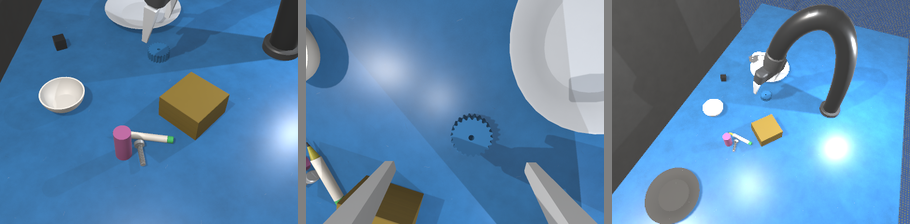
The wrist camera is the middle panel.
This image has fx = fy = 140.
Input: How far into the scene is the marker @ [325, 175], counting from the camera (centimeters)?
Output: 22 cm.
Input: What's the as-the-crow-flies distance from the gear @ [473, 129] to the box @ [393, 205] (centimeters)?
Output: 15 cm.
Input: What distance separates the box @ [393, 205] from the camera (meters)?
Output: 0.19 m.
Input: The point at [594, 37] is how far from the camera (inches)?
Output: 6 in.
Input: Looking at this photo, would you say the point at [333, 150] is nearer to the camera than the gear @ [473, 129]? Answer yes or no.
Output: No.
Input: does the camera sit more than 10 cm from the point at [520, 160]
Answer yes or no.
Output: Yes.
